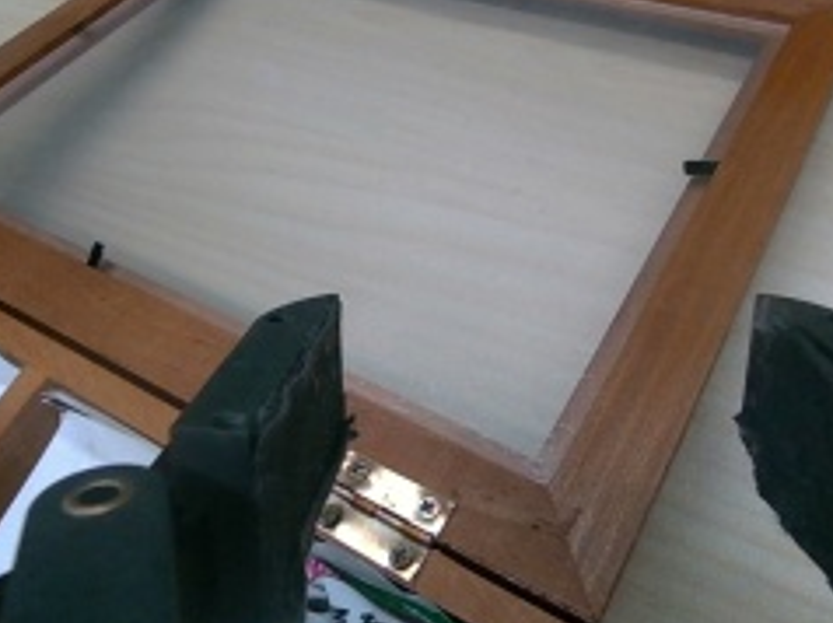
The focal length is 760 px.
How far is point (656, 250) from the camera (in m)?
0.172
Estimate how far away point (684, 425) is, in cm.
14.1
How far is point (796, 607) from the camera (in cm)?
16.1
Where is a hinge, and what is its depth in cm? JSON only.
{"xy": [383, 516], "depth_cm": 13.4}
